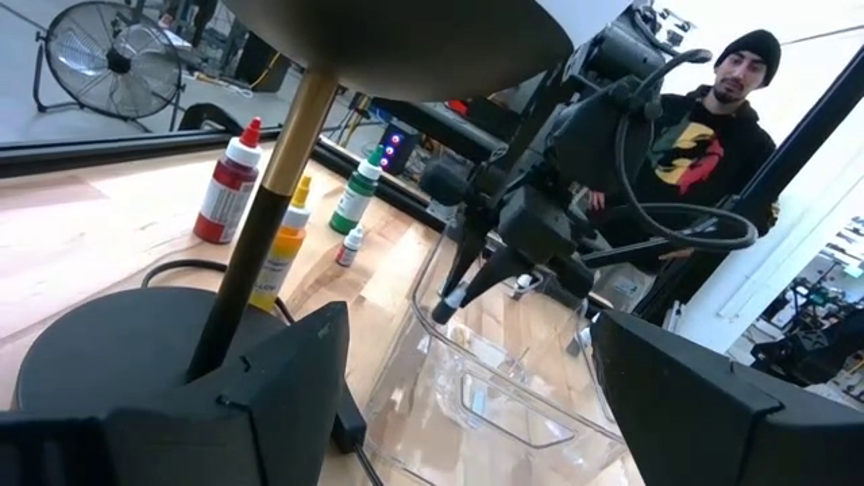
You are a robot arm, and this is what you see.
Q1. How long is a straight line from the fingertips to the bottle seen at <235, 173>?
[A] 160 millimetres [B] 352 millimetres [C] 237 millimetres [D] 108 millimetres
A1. B

